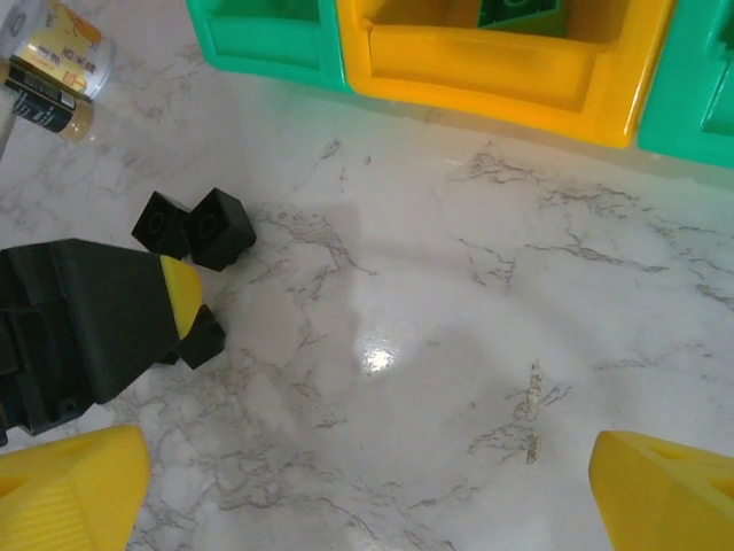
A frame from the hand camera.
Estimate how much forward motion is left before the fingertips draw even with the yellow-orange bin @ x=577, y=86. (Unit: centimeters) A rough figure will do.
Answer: about 8 cm
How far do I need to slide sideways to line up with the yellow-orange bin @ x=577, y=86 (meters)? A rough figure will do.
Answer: 0.06 m to the right
